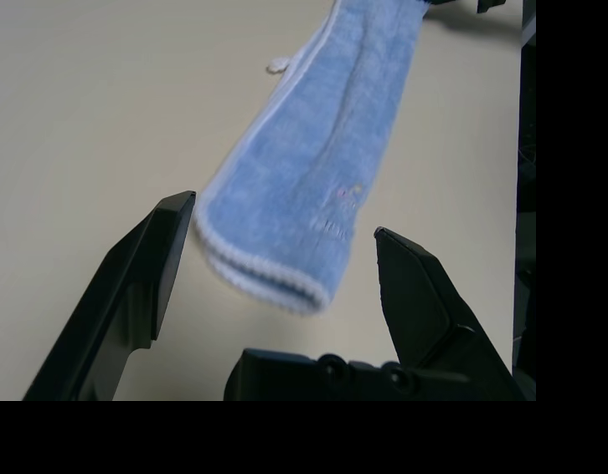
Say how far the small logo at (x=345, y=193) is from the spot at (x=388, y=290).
Roughly 12 cm in a straight line.

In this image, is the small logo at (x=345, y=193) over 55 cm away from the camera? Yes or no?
no

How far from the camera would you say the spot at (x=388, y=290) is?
That's 11 cm.

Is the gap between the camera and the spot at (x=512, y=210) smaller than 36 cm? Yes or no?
yes

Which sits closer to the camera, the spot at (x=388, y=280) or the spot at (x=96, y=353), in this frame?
Looks like the spot at (x=96, y=353).

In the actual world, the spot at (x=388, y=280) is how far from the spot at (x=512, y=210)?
Roughly 19 cm in a straight line.

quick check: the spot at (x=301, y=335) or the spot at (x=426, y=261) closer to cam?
The spot at (x=426, y=261) is nearer.

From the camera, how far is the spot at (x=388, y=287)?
The spot at (x=388, y=287) sits about 11 cm away.

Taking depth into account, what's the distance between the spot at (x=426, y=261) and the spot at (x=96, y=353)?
Straight line: 9 cm.

